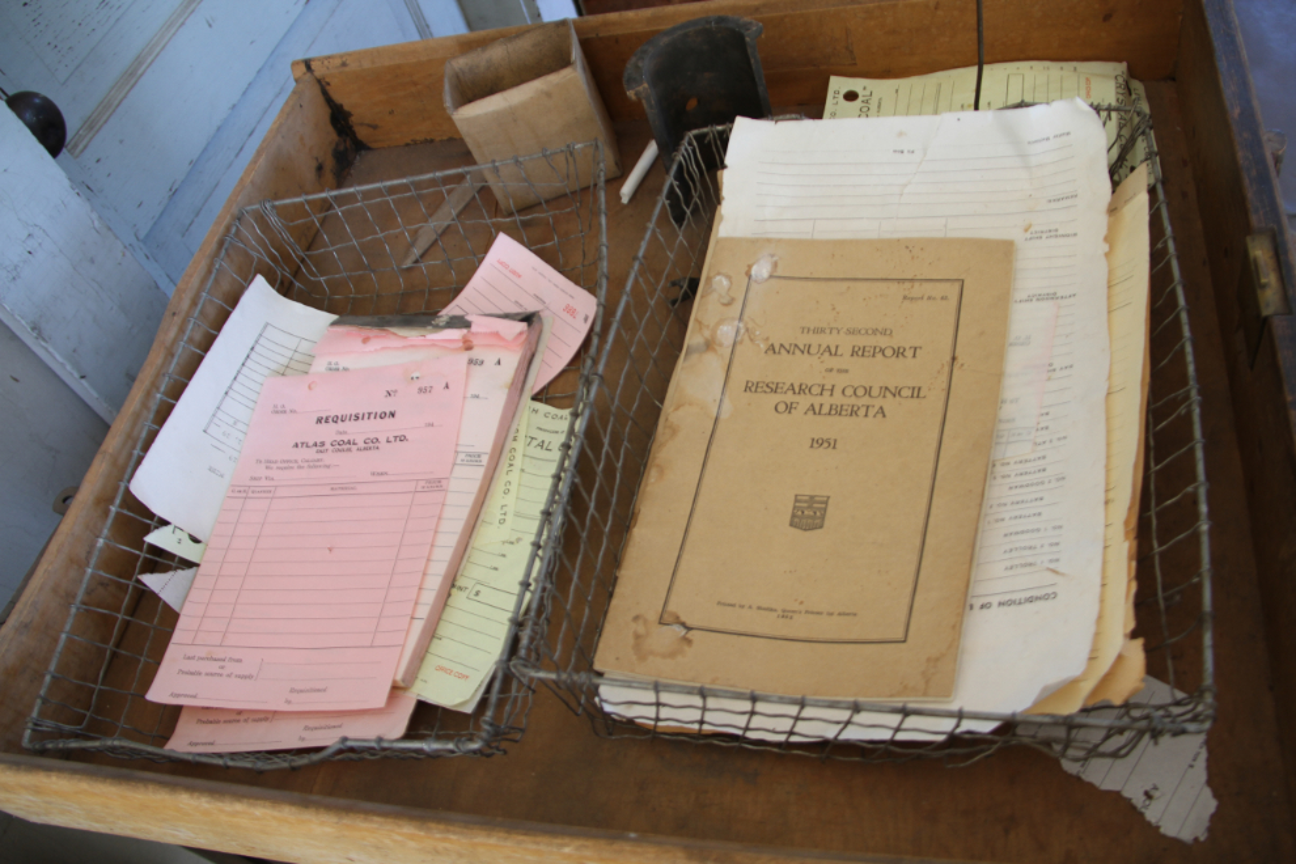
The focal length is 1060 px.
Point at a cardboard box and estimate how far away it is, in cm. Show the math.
Pixel: (530, 110)
Edges: (491, 43), (575, 189)
Size in pixels = sqrt((575 - 491)^2 + (189 - 43)^2) = 168 px
Real size ≈ 9.3 cm
Distance = focal length * real size / size in pixels = 1060 * 9.3 / 168 = 58.7 cm
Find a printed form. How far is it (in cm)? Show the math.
Pixel: (1045, 341)
Edges: (914, 121), (1081, 665)
Size in pixels = sqrt((1081 - 914)^2 + (665 - 121)^2) = 569 px
Real size ≈ 25.1 cm
Distance = focal length * real size / size in pixels = 1060 * 25.1 / 569 = 46.8 cm
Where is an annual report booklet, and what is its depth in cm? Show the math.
Pixel: (818, 469)
Edges: (736, 685), (909, 241)
Size in pixels = sqrt((909 - 736)^2 + (685 - 241)^2) = 477 px
Real size ≈ 19.9 cm
Distance = focal length * real size / size in pixels = 1060 * 19.9 / 477 = 44.2 cm
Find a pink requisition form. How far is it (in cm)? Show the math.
Pixel: (318, 543)
Edges: (234, 706), (413, 363)
Size in pixels = sqrt((413 - 234)^2 + (706 - 363)^2) = 387 px
Real size ≈ 18.3 cm
Distance = focal length * real size / size in pixels = 1060 * 18.3 / 387 = 50.1 cm
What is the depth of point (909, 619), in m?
0.404
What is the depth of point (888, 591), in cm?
41.2
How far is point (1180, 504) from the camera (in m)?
0.432
